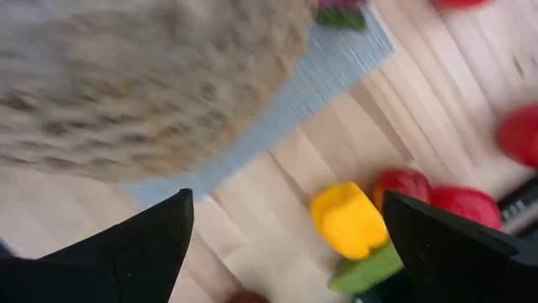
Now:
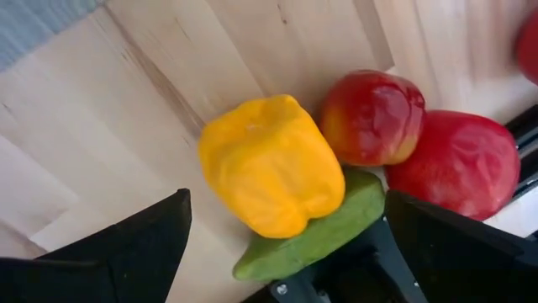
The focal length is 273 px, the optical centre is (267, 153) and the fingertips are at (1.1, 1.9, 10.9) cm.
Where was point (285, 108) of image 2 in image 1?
[351, 190]
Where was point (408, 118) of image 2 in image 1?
[418, 192]
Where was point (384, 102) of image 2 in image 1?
[403, 185]
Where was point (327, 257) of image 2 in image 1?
[388, 282]
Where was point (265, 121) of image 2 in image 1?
[342, 196]
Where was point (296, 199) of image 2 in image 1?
[362, 236]
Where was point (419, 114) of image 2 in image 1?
[424, 190]
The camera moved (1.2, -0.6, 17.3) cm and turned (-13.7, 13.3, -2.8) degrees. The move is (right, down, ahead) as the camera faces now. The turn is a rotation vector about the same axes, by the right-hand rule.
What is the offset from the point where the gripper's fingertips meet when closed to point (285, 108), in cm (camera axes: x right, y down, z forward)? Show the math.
Same point in image 1: (351, 190)
Lens distortion: small, but there's too little parallax to triangulate reliably
Depth ≈ 13.3 cm
Right of the camera = (x − centre x) × depth ÷ focal length = (285 − 267) × 13.3 ÷ 273 = 0.9 cm
Down from the camera = (y − centre y) × depth ÷ focal length = (108 − 153) × 13.3 ÷ 273 = -2.2 cm
From the fingertips = (right, down, depth) − fingertips = (0.9, -2.2, 13.3) − (1.1, 1.9, 10.9) = (-0.2, -4.1, 2.4) cm
Between the fingers? no
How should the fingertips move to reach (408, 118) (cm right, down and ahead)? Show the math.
Same point in image 1: (418, 192)
Lens distortion: small
Corrected for the turn = (418, 192) rotated by (13.7, -13.3, 2.8) degrees = (342, 131)
Shift in x = 342 − 408 = -66 px
Pixels from centre = 342 − 267 = 75 px
Depth = (focal length × move right − pixels from centre × move ahead) ÷ shift = (273 × 1.2 − 75 × 17.3) ÷ (-66) = (327.6 − 1297.5) ÷ (-66) = -969.9 ÷ (-66) = 14.7 cm
Right of the camera = (x − centre x) × depth ÷ focal length = (408 − 267) × 14.7 ÷ 273 = 7.6 cm
Down from the camera = (y − centre y) × depth ÷ focal length = (118 − 153) × 14.7 ÷ 273 = -1.9 cm
From the fingertips = (right, down, depth) − fingertips = (7.6, -1.9, 14.7) − (1.1, 1.9, 10.9) = (6.5, -3.8, 3.8) cm
Between the fingers? no
